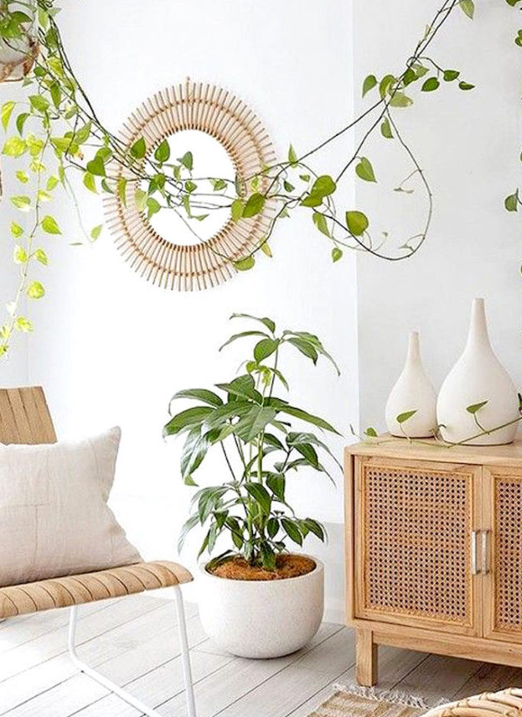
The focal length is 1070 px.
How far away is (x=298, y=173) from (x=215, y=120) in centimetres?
38

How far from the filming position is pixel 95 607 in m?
3.71

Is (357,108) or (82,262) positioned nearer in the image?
(357,108)

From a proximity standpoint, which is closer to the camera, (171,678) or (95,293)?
(171,678)

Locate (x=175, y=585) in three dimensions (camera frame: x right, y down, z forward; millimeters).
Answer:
(-208, 552, 2588)

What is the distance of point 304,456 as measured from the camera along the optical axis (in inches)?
122

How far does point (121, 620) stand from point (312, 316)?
1206mm

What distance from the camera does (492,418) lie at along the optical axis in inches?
112

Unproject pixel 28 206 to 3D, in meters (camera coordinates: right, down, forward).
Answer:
(-0.79, -0.51, 3.61)

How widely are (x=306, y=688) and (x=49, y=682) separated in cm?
73

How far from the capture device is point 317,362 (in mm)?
3626

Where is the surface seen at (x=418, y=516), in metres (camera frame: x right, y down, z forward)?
(0.42, 0.42, 2.84)

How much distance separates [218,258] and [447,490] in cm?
136

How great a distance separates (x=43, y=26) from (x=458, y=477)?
1542mm

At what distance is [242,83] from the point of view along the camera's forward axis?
12.2 ft

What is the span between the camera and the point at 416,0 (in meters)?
3.20

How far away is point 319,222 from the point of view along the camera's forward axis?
2831mm

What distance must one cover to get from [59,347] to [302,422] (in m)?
1.12

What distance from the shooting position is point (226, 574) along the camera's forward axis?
10.4 feet

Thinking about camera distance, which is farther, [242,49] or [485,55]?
[242,49]

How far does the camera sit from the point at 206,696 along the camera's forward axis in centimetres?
291
